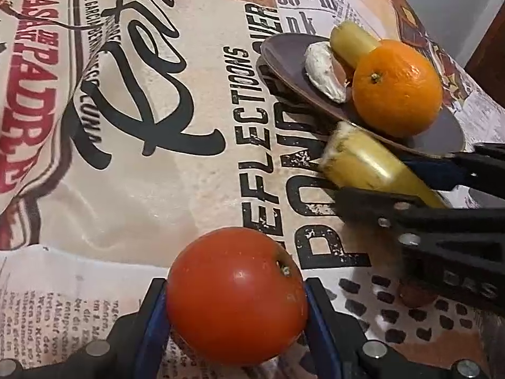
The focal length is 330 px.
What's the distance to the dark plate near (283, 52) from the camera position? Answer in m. 0.248
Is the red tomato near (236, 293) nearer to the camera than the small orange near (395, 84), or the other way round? red tomato
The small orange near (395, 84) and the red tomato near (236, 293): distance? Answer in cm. 16.6
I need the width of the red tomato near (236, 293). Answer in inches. 1.7
